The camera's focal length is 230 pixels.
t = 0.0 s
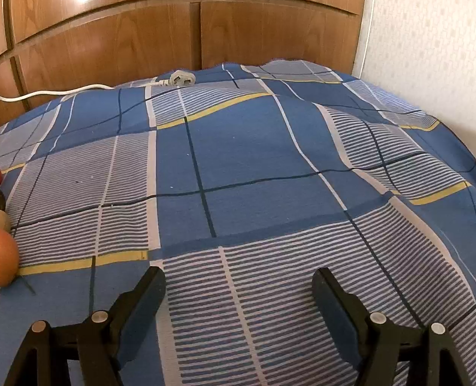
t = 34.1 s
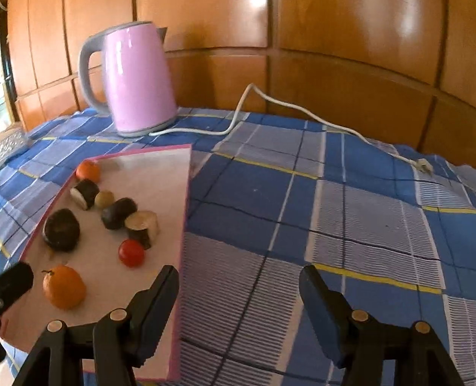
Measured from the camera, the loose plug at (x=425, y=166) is 337 mm away.
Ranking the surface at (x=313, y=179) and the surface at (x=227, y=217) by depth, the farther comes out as the surface at (x=313, y=179).
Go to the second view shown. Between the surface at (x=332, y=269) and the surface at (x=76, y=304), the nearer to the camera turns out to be the surface at (x=76, y=304).
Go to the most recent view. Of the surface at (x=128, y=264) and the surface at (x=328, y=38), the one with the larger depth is the surface at (x=328, y=38).
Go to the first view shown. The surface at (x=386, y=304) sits 103 mm from the camera.
